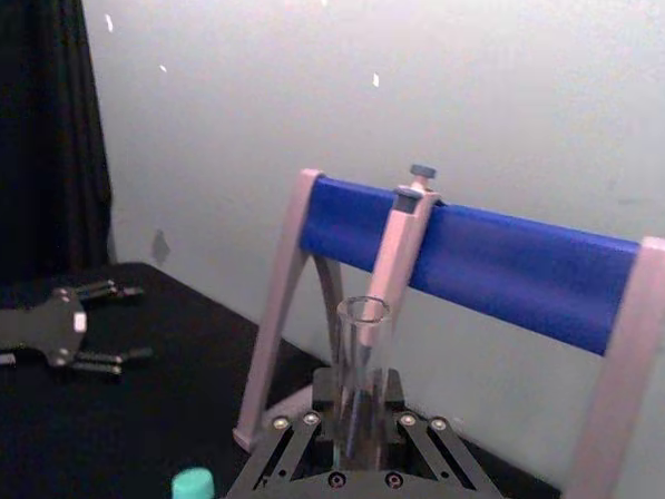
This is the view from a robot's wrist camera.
Question: How far from the camera would you say pixel [51, 33] is? Roughly is fine.
Answer: I'd estimate 824 millimetres.

Question: dist pixel [155, 67] to pixel [164, 140]? Roughly is fine.
Answer: It comes to 121 millimetres.

Question: please estimate depth for pixel [594, 417]
Roughly is fine.
Answer: Maybe 248 millimetres.

Question: Work out how far pixel [290, 387] is from the camera's viewpoint. Roughly is fine.
Answer: Estimated at 537 millimetres.

Question: please estimate depth for pixel [264, 390]
Roughly is fine.
Answer: It's about 427 millimetres away.

Question: please estimate depth for pixel [192, 258]
Roughly is fine.
Answer: 779 millimetres or so.

Question: What distance is there between pixel [290, 387] and pixel [594, 417]? Roughly is fine.
Answer: Straight line: 360 millimetres.

